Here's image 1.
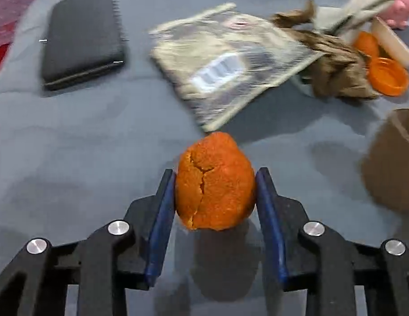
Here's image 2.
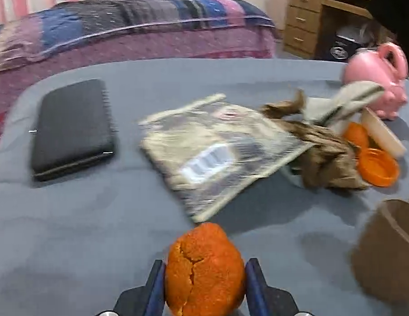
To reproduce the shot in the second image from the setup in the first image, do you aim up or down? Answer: up
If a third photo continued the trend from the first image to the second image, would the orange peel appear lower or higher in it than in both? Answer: lower
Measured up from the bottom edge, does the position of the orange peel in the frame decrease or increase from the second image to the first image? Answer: increase
